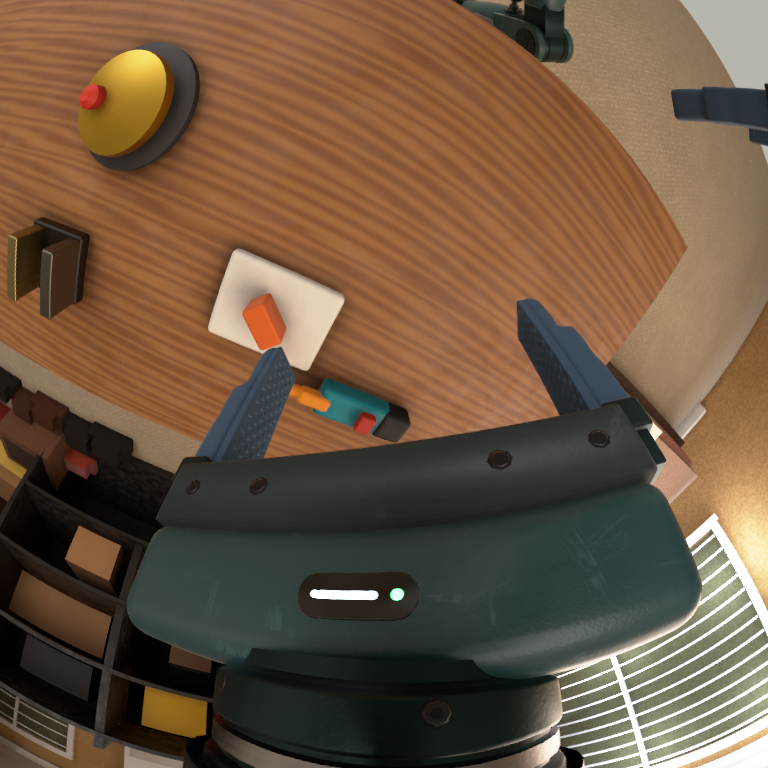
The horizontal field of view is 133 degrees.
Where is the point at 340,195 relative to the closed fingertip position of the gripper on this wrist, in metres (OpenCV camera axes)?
(-0.053, -0.179, 0.158)

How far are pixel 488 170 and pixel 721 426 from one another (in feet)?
8.881

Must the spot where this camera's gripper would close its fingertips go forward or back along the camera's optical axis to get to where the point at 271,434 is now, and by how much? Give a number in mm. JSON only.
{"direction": "back", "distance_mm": 20}

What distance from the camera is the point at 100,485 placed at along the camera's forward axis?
1500 mm

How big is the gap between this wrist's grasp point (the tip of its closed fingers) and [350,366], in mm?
284

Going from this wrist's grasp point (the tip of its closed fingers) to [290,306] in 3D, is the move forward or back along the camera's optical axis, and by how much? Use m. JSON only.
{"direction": "forward", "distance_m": 0.206}

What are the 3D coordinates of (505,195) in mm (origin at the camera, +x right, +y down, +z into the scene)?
(139, -216, 320)

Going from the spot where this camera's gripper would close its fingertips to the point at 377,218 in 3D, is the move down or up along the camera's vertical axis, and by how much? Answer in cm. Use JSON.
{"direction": "up", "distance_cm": 15.9}

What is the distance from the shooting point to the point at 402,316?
398mm

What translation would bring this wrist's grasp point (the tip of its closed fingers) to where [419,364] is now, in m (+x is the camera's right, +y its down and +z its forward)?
(0.041, -0.006, 0.289)

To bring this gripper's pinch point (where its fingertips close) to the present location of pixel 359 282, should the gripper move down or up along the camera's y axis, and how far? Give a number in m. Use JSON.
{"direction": "up", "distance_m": 0.096}

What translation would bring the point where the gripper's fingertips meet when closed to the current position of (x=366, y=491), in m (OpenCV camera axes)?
(-0.010, 0.040, -0.091)

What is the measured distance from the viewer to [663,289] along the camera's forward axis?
3.865 feet

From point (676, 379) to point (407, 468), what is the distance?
7.821 ft

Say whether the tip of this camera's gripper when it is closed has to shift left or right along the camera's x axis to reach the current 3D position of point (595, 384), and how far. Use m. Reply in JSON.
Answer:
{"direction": "right", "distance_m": 0.054}

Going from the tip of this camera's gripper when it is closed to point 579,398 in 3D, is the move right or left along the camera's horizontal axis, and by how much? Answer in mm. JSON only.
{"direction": "right", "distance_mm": 49}

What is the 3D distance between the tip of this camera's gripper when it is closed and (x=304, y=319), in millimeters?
244

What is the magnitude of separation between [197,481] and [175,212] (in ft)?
1.186

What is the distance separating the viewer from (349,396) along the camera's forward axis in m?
0.423

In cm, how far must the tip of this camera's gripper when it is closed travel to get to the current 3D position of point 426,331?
27.0
